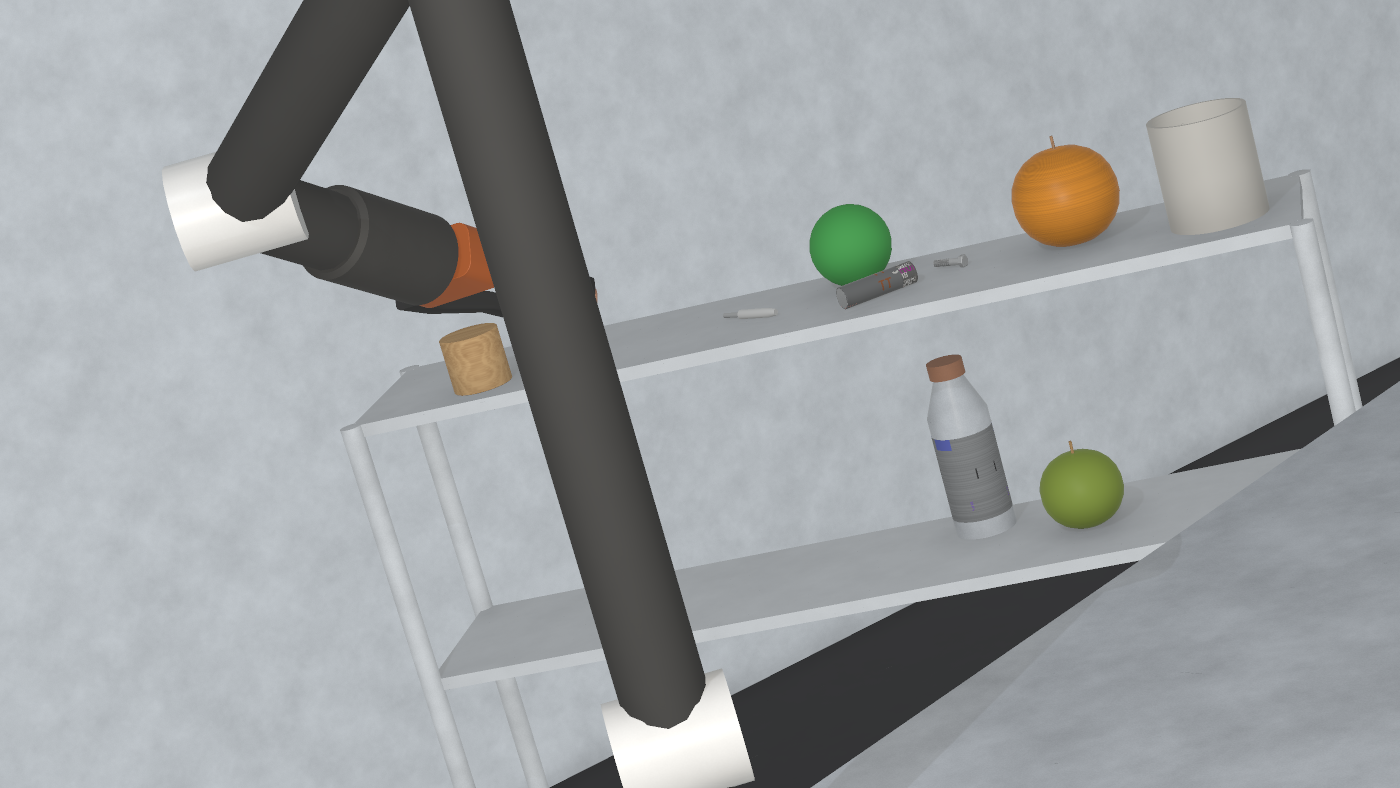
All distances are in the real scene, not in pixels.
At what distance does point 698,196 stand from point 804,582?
1747 mm

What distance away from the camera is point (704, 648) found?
403.3cm

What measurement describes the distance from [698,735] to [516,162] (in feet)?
0.93

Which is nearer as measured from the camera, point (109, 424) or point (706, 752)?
point (706, 752)

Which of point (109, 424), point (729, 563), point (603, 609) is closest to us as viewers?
point (603, 609)

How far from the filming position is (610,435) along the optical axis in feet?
4.11

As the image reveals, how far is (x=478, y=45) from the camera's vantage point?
1.20 m

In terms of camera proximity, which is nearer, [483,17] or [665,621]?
[483,17]

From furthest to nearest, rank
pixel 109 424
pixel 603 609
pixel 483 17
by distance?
1. pixel 109 424
2. pixel 603 609
3. pixel 483 17

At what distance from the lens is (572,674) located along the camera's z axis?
391.7 centimetres

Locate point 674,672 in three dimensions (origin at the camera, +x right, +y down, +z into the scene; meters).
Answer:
(-0.012, 0.129, 1.286)

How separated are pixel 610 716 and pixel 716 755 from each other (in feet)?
0.17

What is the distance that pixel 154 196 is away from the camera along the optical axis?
3537 millimetres

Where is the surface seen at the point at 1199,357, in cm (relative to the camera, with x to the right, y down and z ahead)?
(81.3, -5.9, 450.6)

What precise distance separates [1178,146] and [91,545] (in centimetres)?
187.5

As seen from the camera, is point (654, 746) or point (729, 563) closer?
point (654, 746)

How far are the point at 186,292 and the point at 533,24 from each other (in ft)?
2.05

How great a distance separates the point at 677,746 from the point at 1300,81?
3.51 metres

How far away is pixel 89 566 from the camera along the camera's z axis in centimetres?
352.5

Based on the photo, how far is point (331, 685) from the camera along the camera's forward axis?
3718 mm

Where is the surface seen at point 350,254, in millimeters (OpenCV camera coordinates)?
(-185, -74, 1463)

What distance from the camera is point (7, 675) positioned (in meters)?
3.48

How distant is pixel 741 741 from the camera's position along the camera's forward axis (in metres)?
1.29
